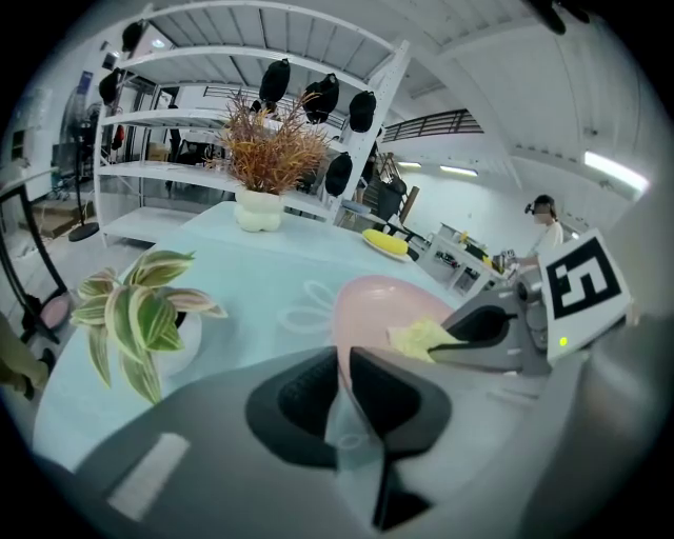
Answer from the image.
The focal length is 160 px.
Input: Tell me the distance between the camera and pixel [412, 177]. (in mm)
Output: 4764
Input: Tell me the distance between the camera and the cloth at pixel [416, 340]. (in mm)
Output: 160
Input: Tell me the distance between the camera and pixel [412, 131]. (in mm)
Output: 3584
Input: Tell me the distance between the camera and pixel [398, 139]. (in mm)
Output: 4062
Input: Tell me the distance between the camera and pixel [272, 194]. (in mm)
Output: 279
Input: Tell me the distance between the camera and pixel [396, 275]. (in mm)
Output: 375
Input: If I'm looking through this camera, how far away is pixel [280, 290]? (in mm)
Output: 194
